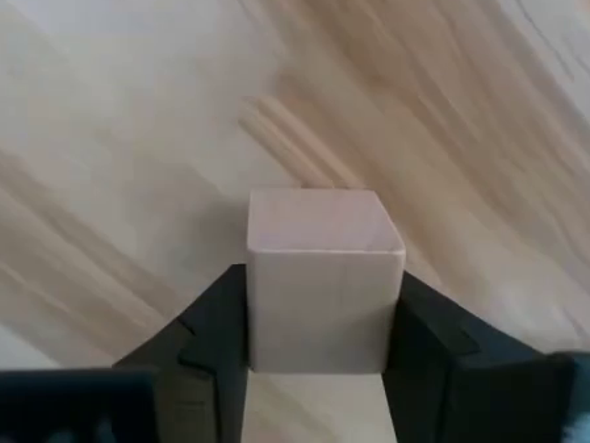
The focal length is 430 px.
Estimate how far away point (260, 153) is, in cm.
11.2
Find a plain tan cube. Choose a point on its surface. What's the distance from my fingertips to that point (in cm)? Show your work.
Where the fingertips would meet: at (307, 279), depth ≈ 10.9 cm
Plain tan cube: at (325, 241), depth ≈ 8.2 cm
Forward = object depth − fingertip depth = 8.2 − 10.9 = -2.7 cm
Right of the fingertips ≈ 0.1 cm
Down from the fingertips ≈ -1.2 cm
Distance = √(forward² + right² + down²) = √((-2.7)² + 0.1² + (-1.2)²) = 3.0 cm
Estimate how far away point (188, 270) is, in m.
0.127
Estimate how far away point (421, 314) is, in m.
0.075
